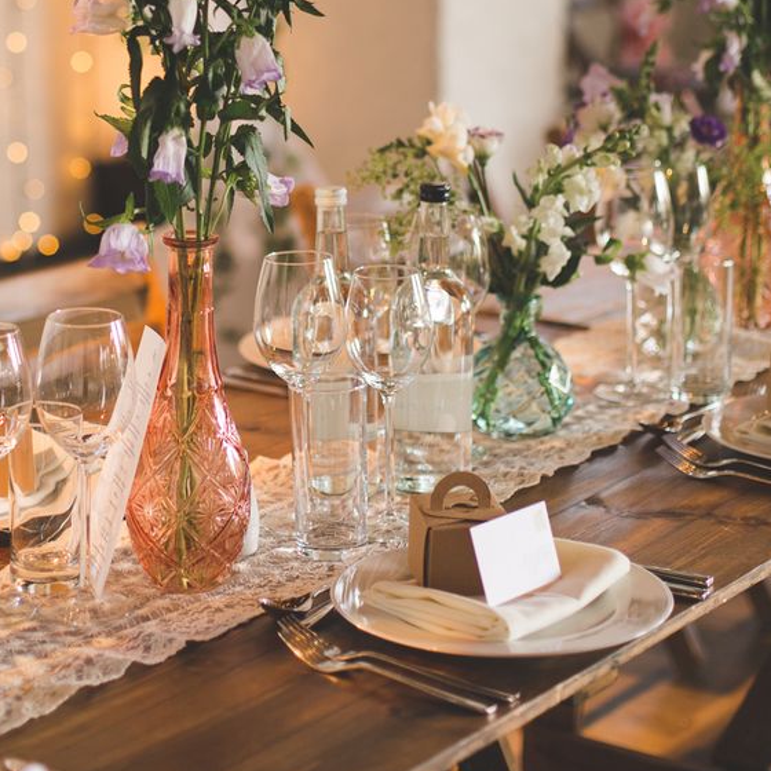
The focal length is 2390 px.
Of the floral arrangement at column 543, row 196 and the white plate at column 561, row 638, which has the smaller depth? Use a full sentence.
In the comparison between the floral arrangement at column 543, row 196 and the white plate at column 561, row 638, the closer to the camera is the white plate.

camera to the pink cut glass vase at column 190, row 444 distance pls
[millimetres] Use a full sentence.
Along the camera's viewing axis, the pink cut glass vase at column 190, row 444 is 1751 millimetres out.

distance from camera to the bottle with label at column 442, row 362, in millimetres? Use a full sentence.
The distance between the lens and the bottle with label at column 442, row 362 is 2001 millimetres.

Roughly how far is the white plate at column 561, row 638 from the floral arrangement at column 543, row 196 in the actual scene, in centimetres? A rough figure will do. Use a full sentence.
The white plate at column 561, row 638 and the floral arrangement at column 543, row 196 sit about 59 centimetres from each other.

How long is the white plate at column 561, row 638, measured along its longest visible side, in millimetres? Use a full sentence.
Based on the photo, the length of the white plate at column 561, row 638 is estimated at 228 millimetres.

